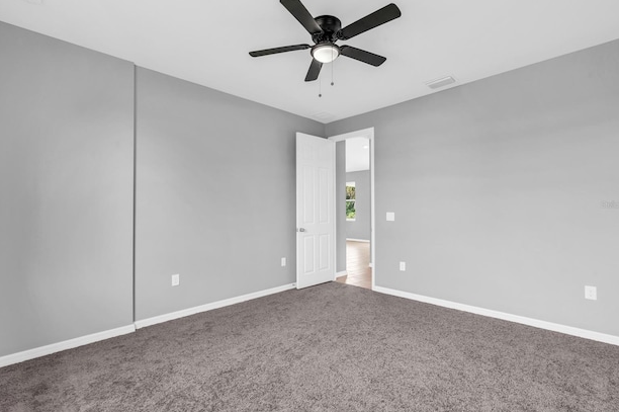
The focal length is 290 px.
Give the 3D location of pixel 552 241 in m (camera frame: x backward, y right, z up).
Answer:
(-2.89, 2.43, -0.35)

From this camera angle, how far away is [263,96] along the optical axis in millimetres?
3920

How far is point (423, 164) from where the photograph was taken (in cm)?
388

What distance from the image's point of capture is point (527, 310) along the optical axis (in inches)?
120

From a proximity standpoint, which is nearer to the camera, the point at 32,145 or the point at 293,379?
the point at 293,379

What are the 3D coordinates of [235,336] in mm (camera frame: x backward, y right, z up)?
(-2820, -709, -1248)

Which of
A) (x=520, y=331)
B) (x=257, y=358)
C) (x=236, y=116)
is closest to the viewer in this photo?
(x=257, y=358)

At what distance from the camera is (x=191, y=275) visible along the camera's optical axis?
3437mm

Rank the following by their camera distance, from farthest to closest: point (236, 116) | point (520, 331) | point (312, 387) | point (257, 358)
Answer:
point (236, 116), point (520, 331), point (257, 358), point (312, 387)

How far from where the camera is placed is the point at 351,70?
3.15 metres

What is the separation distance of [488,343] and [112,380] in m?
3.04

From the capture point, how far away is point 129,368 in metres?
2.26

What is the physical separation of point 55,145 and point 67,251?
94 cm

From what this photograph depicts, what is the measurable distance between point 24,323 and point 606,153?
5.22 metres

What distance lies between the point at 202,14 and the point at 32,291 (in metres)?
2.63

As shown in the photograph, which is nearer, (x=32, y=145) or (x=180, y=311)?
(x=32, y=145)

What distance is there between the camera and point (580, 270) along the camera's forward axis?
108 inches

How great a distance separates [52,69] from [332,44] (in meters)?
2.45

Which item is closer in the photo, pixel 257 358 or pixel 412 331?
pixel 257 358

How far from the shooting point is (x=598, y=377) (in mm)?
2074

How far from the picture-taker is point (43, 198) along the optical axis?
8.28 feet

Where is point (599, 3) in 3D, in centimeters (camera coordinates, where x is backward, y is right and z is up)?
(-211, 212, 148)

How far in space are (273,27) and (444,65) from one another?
1.82 m
